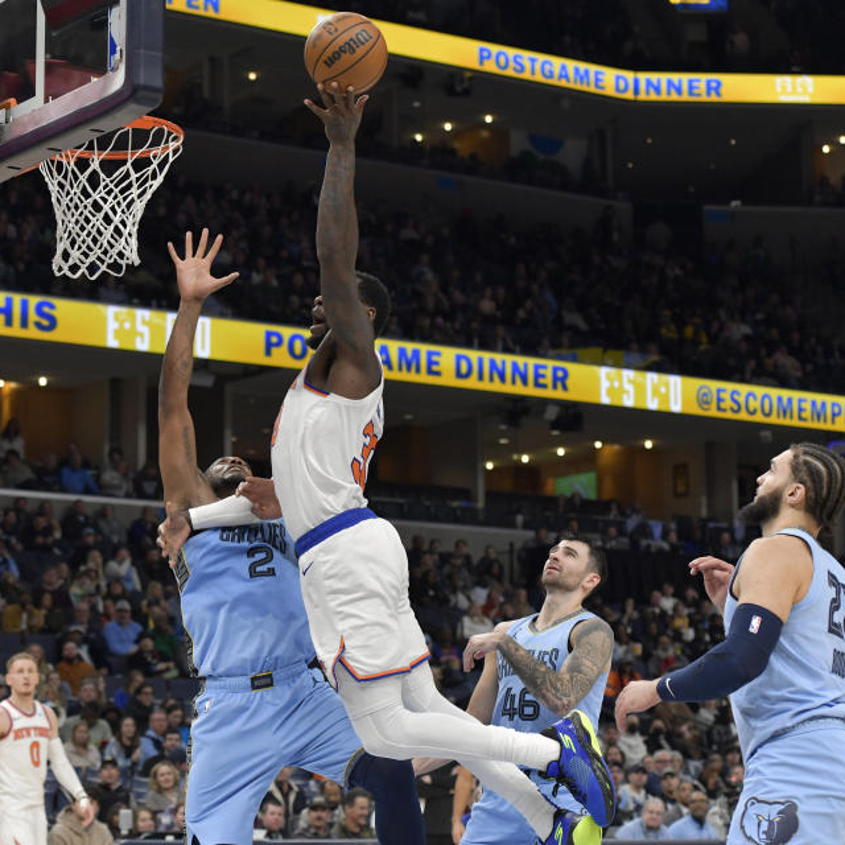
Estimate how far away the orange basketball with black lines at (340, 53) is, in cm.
539.1
